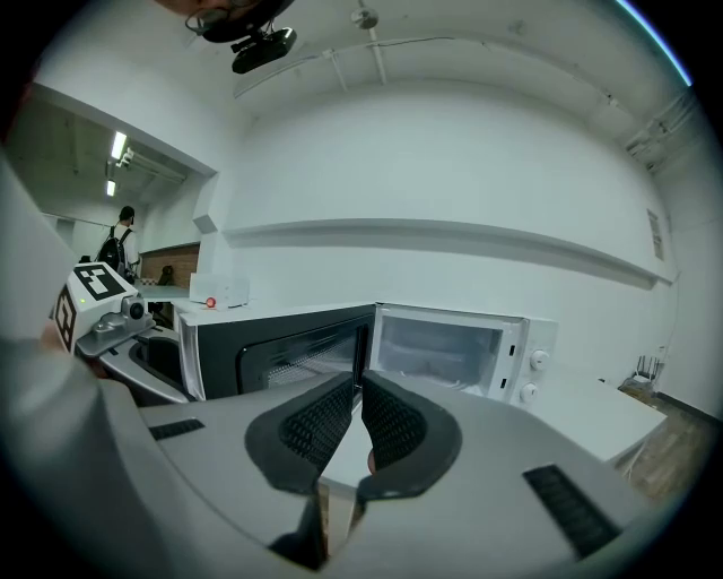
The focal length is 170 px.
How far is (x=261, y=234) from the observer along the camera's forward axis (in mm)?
1412

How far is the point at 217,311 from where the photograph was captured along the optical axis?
3.318 feet

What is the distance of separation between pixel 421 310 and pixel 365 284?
798 mm

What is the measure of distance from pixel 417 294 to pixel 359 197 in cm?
72.4

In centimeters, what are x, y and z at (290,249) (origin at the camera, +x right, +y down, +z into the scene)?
(-56.4, -29.8, 132.0)

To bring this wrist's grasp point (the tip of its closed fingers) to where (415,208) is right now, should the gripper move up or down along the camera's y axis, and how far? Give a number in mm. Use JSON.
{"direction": "up", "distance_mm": 509}

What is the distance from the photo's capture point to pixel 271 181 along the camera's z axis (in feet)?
4.095

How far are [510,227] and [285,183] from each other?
1614 millimetres

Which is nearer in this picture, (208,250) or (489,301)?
(489,301)

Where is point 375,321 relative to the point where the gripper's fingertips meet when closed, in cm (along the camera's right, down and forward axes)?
(4.3, 3.2, 29.3)

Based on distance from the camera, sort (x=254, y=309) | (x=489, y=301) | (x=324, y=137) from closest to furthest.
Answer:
1. (x=489, y=301)
2. (x=324, y=137)
3. (x=254, y=309)

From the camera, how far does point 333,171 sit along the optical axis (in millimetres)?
1089

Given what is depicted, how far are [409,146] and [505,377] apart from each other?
1.334 m

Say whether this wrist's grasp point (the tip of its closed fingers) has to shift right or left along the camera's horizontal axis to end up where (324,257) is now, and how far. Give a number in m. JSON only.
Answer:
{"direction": "left", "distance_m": 0.254}

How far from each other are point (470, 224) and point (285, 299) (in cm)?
140.5

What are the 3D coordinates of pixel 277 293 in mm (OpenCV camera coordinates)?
(-691, 62, 1344)

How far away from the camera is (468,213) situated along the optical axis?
85.1cm

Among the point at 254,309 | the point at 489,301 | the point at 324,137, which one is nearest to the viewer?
the point at 489,301

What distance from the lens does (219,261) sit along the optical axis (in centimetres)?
143.9

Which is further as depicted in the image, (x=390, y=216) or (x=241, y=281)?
(x=241, y=281)

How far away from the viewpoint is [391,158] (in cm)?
98.3

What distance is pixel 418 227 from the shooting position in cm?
104.4

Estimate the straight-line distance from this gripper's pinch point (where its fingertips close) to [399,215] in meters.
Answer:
1.000

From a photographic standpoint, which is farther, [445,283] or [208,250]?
[208,250]

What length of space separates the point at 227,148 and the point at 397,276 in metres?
2.209

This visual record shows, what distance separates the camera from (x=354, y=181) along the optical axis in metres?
1.044

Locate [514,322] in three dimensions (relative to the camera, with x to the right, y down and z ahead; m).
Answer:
(0.318, 0.076, 0.278)
